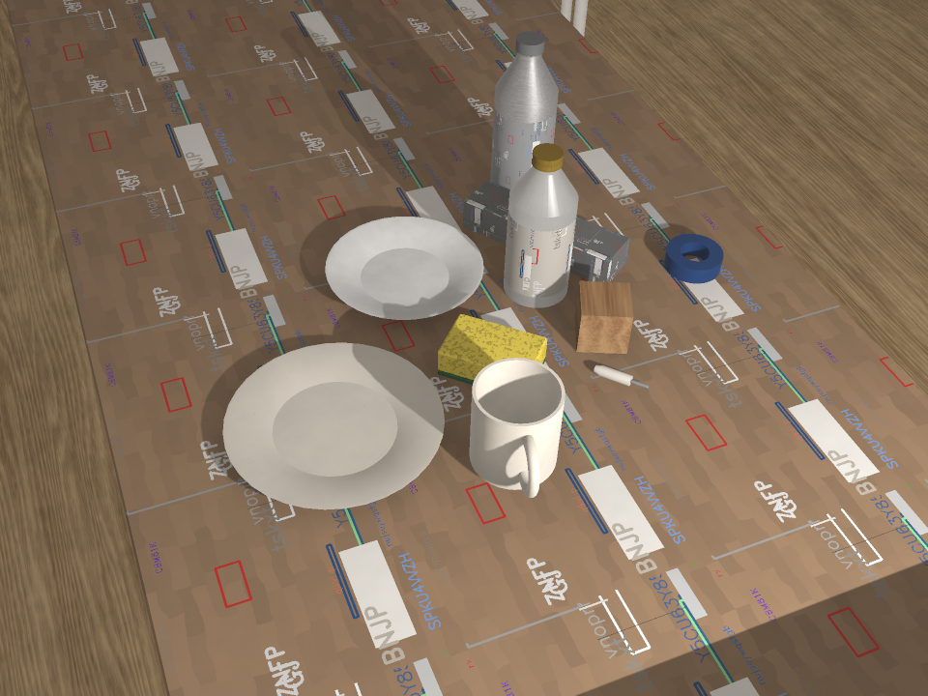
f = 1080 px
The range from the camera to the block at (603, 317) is 42 inches.
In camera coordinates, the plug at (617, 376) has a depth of 42 inches.
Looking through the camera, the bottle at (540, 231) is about 42 inches away.
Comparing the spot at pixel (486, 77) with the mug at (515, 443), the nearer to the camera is the mug at (515, 443).
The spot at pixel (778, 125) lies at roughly 105 inches from the camera.
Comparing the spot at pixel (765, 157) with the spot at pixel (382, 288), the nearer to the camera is the spot at pixel (382, 288).
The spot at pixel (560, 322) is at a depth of 44 inches.
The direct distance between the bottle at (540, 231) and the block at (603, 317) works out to 4 inches.
